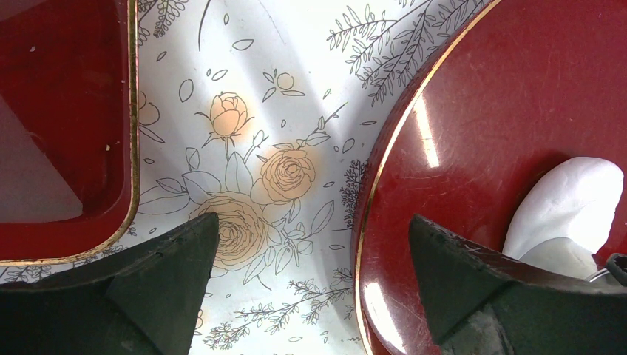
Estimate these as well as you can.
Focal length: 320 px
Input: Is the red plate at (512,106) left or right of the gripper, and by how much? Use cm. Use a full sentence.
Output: The side offset from the fingertips to the red plate at (512,106) works out to 11.6 cm right.
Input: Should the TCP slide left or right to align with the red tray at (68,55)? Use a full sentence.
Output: The lateral correction needed for the red tray at (68,55) is to the left.
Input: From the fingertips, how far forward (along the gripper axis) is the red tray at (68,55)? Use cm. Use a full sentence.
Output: Ignoring sideways offset, the red tray at (68,55) is ahead of the fingertips along the tool axis by 2.9 cm.
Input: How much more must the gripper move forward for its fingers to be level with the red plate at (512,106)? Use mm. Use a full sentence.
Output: The gripper's remaining advance to be level with the red plate at (512,106) is 67 mm.
